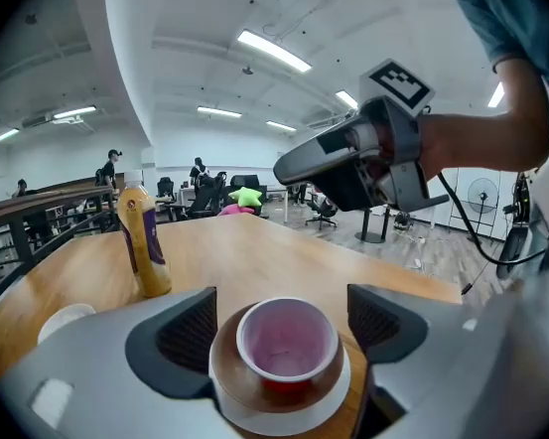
Operator: Which is farther from the spot the photo was taken from, the surface at (332, 121) or the surface at (248, 202)? Answer in a sentence.
Robot: Between the surface at (332, 121) and the surface at (248, 202), the greater distance from the camera belongs to the surface at (332, 121).
Operator: Of the surface at (250, 92) and the surface at (263, 81), which one is farther from the camera? Answer in a sentence.
Robot: When the surface at (263, 81) and the surface at (250, 92) are compared by camera distance, the farther is the surface at (250, 92).
Operator: Distance, the surface at (248, 202) to the surface at (280, 277)? (in feet) Answer in a sentence.
Robot: A straight line from the surface at (248, 202) to the surface at (280, 277) would be 4.3 feet long.
